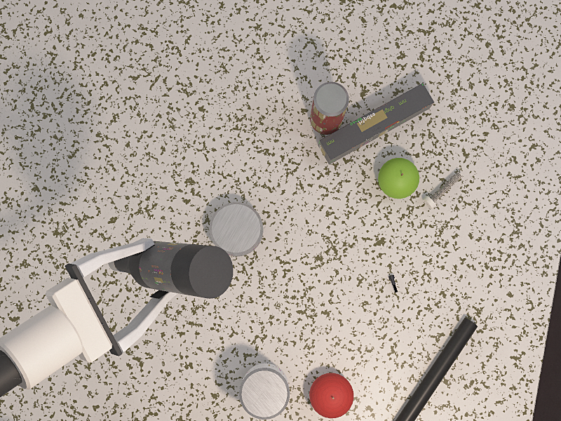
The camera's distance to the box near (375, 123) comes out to 1.30 m.
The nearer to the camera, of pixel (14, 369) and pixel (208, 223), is pixel (14, 369).
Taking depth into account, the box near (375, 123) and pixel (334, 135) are 0.07 m apart.
